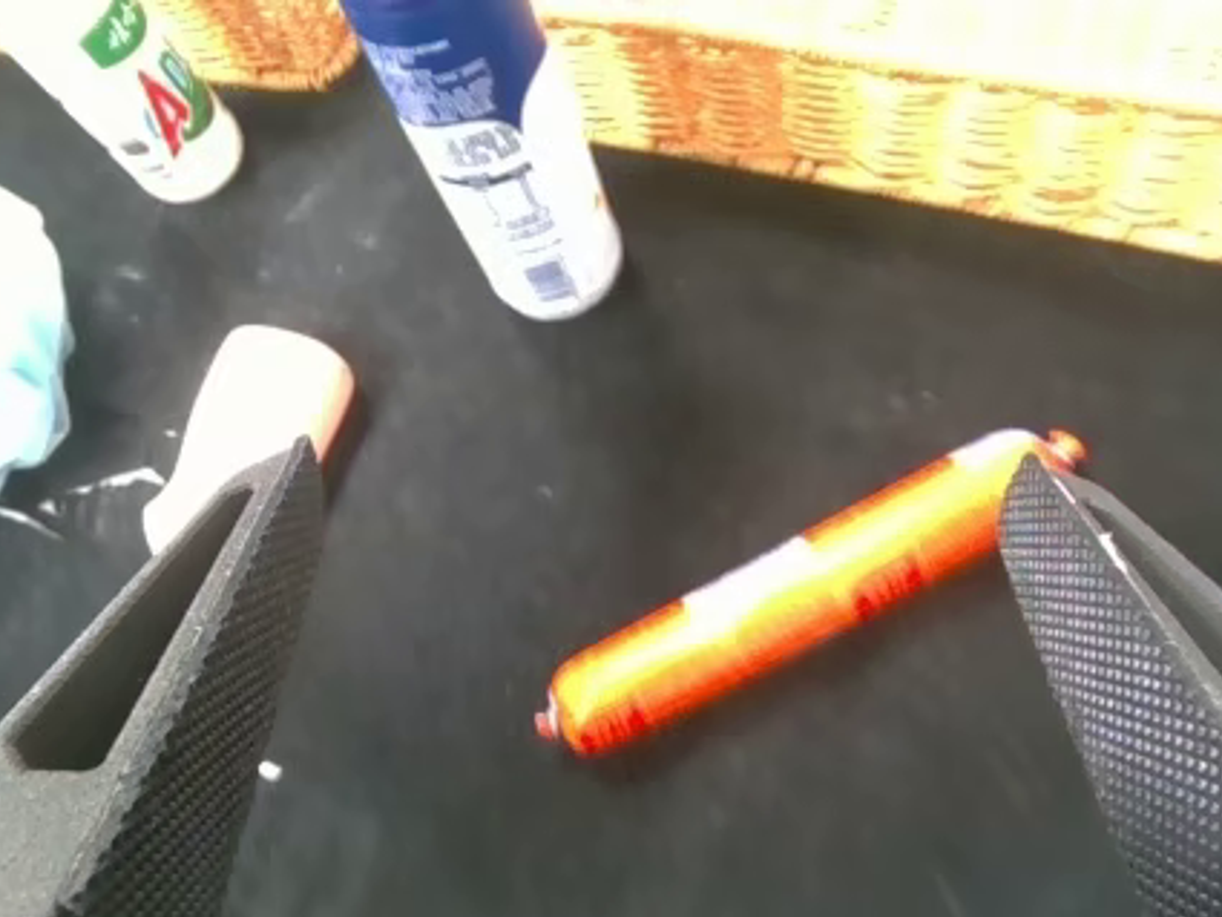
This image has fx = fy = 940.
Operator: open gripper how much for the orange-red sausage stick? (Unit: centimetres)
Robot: 3.0
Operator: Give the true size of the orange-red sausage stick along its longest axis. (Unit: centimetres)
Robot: 17.7
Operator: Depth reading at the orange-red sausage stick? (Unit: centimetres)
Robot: 27.0
